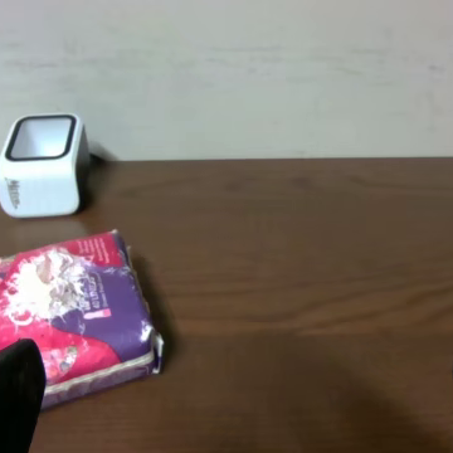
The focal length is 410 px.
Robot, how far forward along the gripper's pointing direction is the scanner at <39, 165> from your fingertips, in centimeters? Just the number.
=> 36.1
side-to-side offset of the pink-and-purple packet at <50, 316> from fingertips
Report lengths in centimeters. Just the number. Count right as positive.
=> -11.8
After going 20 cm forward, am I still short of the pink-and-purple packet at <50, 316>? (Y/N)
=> N.
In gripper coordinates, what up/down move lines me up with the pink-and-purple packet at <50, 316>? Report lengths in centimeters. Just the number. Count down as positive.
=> 8.4
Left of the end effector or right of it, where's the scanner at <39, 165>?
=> left
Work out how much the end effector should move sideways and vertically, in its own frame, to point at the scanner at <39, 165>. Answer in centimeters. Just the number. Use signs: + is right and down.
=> [-22.5, 5.5]
